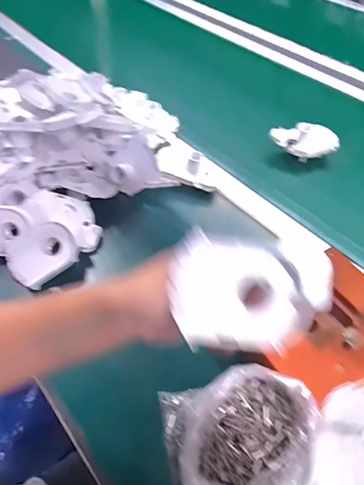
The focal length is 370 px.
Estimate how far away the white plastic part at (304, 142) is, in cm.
62.6
